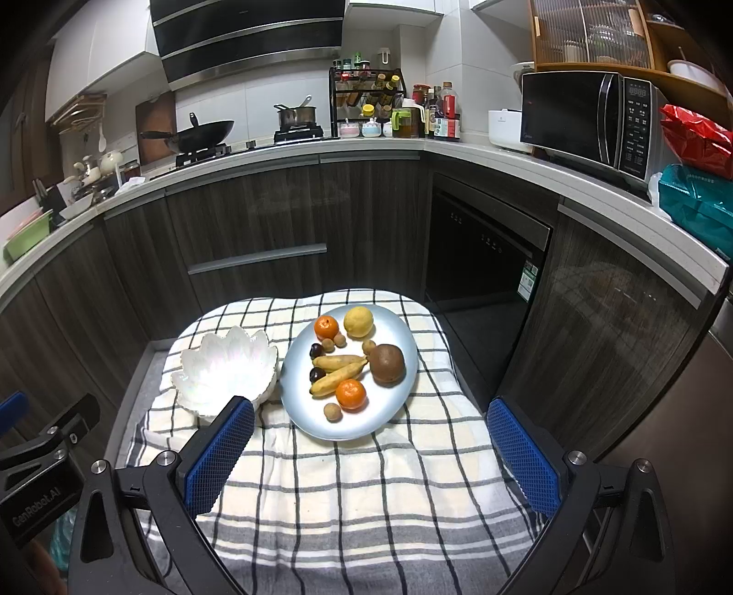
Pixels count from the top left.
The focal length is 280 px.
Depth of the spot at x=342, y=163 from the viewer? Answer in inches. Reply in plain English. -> Close to 34.1 inches.
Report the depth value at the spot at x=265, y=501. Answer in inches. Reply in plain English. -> The spot at x=265, y=501 sits about 11.5 inches away.
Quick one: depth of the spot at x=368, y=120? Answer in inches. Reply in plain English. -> Maybe 41.1 inches.
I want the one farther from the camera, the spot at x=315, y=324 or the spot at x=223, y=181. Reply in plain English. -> It would be the spot at x=223, y=181.
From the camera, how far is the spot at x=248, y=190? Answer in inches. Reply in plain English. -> Maybe 33.5 inches.
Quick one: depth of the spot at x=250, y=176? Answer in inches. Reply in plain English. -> I'd say 32.4 inches.
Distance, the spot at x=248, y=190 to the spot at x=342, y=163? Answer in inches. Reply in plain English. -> Roughly 13.4 inches in a straight line.
